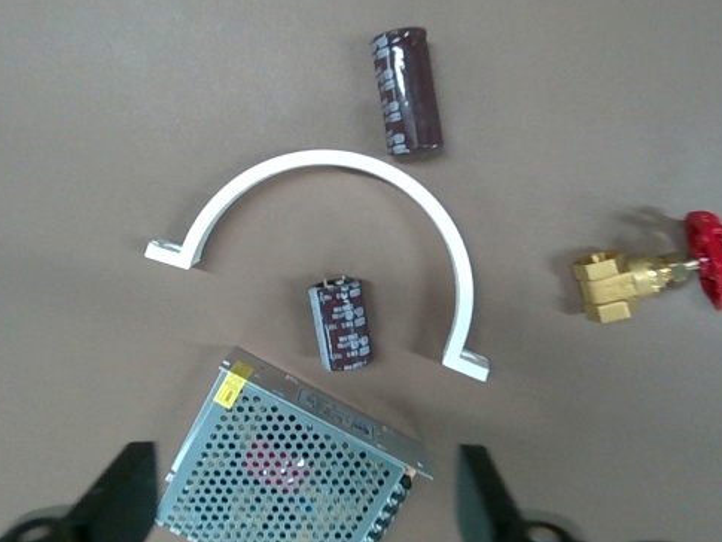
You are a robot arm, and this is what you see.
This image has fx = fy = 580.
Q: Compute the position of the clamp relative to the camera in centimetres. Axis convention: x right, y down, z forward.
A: (-1.2, -5.5, 30.4)
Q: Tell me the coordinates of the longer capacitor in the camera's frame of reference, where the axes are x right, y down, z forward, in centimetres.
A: (3.3, -8.8, 29.2)
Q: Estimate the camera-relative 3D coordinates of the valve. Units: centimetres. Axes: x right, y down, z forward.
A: (16.7, 0.6, 30.0)
